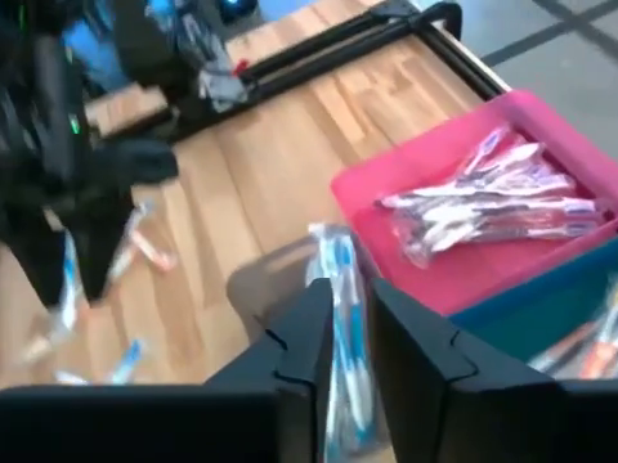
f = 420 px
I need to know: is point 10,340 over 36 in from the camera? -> no
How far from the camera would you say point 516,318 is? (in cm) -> It's about 40.2 cm away.
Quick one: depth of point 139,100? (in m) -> Approximately 0.715 m.
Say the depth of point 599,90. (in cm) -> Roughly 153.6 cm.
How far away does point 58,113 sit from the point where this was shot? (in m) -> Somewhere near 0.299 m.
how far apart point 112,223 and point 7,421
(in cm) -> 30.5 cm or so.
